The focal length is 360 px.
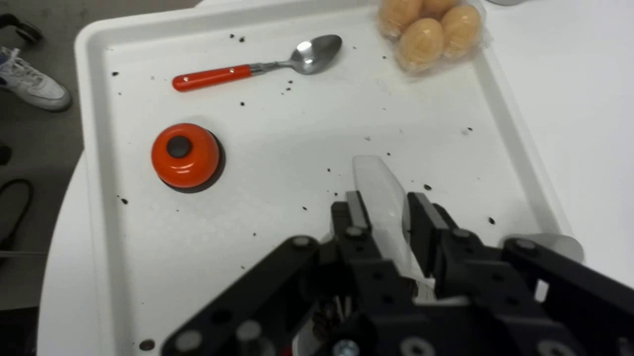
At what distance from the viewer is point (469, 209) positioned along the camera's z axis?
379mm

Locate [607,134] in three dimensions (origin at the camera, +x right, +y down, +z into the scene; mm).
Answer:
(334, -51, 417)

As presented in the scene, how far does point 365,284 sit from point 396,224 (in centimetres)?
7.0

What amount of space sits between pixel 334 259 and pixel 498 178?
32.8 centimetres

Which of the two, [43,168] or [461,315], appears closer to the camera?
[461,315]

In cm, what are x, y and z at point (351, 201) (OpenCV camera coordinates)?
(1.6, 1.0, 15.8)

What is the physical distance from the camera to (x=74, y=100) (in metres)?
1.231

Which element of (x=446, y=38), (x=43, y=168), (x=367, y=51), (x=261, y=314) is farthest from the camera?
(x=43, y=168)

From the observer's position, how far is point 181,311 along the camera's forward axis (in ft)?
1.100

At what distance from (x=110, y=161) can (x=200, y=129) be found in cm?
10.1

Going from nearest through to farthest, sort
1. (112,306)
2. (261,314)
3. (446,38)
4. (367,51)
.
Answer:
(261,314) → (112,306) → (446,38) → (367,51)

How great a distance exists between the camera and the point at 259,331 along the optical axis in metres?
0.086

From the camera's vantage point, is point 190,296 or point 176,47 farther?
point 176,47

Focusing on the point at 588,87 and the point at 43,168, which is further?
the point at 43,168

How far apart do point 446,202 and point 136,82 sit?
1.177 ft

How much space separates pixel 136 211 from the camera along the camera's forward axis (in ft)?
1.178

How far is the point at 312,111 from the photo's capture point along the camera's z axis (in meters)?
0.401

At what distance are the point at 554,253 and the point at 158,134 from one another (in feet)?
1.204

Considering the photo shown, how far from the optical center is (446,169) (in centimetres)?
38.9

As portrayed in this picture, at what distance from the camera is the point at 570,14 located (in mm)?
465

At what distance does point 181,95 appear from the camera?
39.9cm

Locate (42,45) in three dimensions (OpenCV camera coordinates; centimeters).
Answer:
(-94.9, -46.1, 126.0)

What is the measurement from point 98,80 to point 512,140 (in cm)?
44.9
